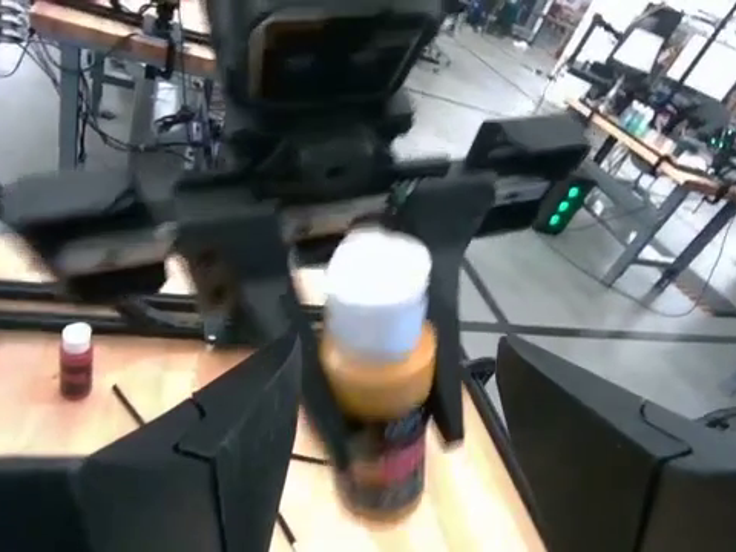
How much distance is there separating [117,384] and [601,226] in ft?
13.287

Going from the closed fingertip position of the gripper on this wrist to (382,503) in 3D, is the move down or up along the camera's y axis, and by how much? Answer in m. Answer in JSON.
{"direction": "down", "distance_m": 0.049}

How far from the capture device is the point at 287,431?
0.306ft

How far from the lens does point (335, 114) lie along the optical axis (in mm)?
164

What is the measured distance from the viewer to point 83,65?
61.50 inches

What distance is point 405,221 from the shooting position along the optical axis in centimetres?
16.2

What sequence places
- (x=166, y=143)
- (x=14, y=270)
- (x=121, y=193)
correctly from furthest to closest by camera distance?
(x=166, y=143) → (x=14, y=270) → (x=121, y=193)

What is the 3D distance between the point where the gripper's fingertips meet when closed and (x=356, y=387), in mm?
23

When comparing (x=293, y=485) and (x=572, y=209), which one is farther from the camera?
(x=572, y=209)

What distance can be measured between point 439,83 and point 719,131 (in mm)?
3001

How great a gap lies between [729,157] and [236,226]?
154.95 inches

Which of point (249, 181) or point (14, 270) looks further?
point (14, 270)

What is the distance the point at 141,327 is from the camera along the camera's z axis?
0.672 meters

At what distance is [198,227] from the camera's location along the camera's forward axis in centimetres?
13.6

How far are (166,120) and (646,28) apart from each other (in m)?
3.232

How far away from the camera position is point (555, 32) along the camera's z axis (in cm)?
600.0

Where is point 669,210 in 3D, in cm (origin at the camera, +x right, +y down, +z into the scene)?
(187.9, -40.7, 311.8)

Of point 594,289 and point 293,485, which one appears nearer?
point 293,485

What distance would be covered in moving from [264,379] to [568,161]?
14.8 centimetres

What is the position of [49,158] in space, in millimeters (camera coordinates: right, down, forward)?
(-1459, -538, 2230)

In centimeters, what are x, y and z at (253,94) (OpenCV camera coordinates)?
(-3.5, -5.5, 15.0)

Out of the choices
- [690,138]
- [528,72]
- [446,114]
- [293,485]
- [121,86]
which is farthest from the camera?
[528,72]

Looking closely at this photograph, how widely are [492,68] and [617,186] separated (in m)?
3.319

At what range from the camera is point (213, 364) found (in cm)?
68.9

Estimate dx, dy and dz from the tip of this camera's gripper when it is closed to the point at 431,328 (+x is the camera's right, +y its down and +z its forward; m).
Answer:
(0.010, -0.003, 0.031)

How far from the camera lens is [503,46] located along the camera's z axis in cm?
621.6

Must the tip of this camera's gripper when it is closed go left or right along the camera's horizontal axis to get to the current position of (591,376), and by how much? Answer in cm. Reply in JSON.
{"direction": "right", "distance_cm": 2.9}
